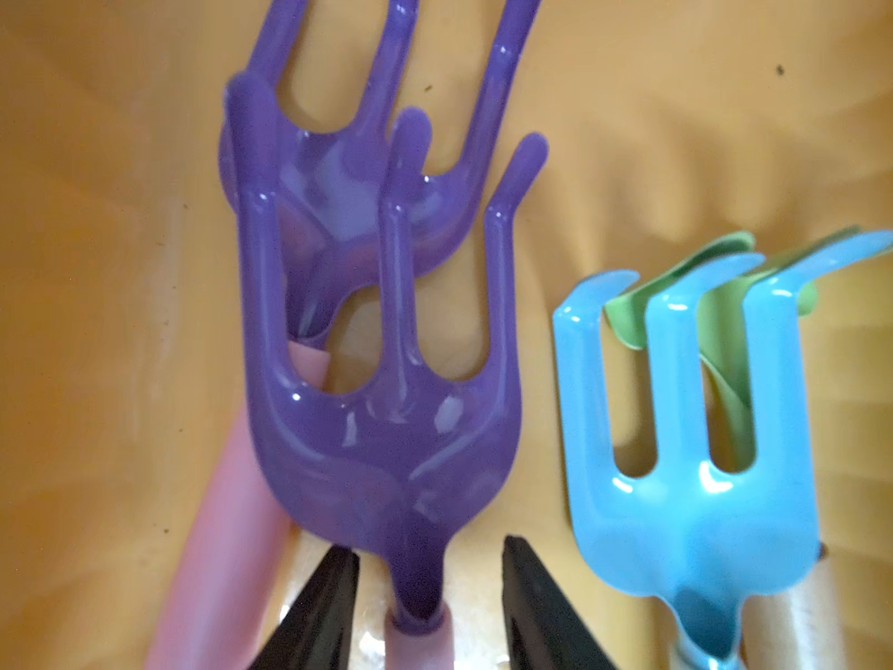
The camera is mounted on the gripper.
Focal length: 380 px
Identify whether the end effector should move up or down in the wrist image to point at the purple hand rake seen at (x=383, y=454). Up
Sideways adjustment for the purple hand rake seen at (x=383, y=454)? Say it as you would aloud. Left by one centimetre
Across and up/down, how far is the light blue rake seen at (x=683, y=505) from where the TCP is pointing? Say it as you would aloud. Right by seven centimetres, then up by zero centimetres
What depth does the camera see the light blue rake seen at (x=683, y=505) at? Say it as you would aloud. Eleven centimetres
